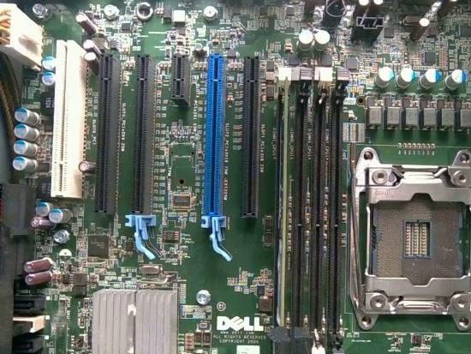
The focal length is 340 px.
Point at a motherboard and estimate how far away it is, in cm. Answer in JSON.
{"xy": [242, 171], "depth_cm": 19.3}
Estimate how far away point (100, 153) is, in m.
0.188
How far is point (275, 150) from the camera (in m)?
0.197
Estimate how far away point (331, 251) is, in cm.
19.2
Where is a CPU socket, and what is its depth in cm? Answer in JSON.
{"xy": [414, 219], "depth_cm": 19.2}
